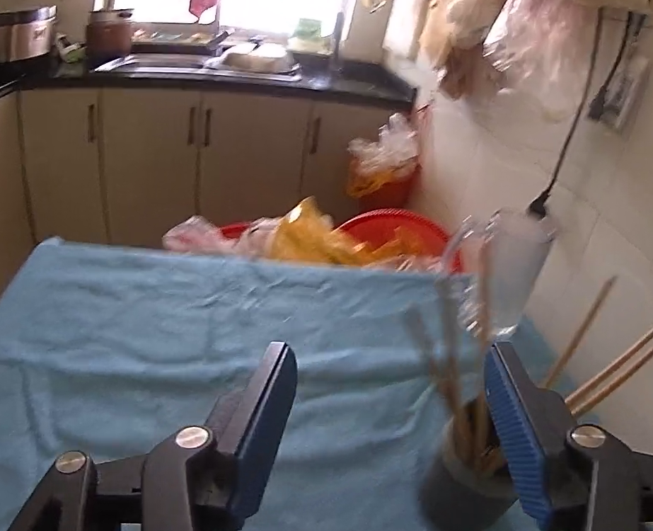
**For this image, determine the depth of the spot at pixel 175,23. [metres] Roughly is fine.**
1.67 metres from the camera.

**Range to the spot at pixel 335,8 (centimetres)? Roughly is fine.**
It's about 170 centimetres away.

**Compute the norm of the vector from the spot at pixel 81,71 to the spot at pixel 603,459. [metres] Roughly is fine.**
Roughly 1.69 metres.

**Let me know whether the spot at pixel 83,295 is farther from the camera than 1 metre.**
No.

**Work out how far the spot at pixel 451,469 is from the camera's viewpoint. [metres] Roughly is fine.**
The spot at pixel 451,469 sits about 0.27 metres away.

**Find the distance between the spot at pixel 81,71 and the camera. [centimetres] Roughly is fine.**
That's 127 centimetres.

